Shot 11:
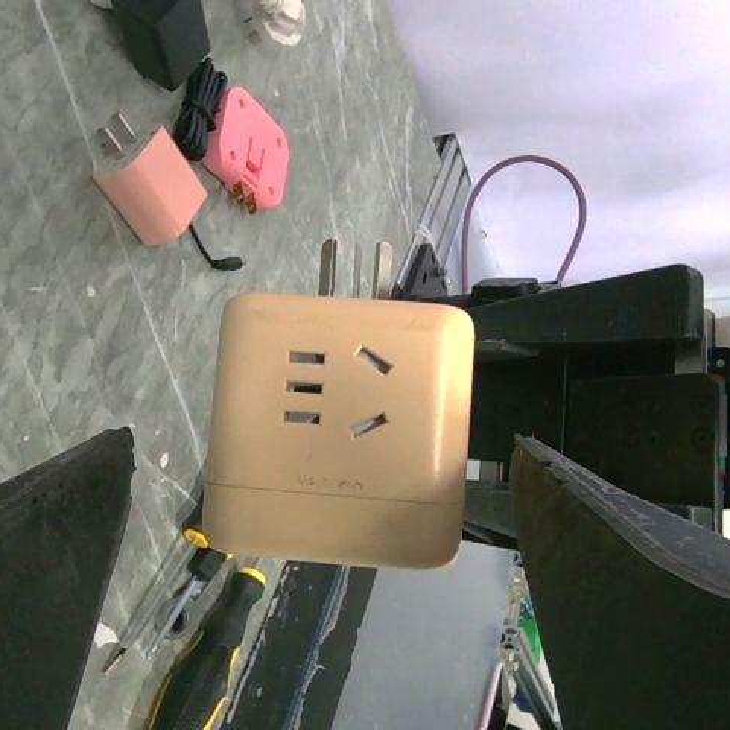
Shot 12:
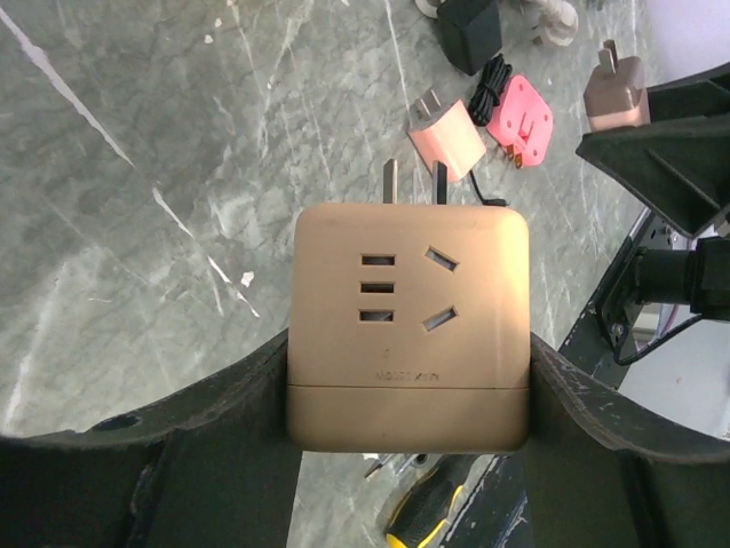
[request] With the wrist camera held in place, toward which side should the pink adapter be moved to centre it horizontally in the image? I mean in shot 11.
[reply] right
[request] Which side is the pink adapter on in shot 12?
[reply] right
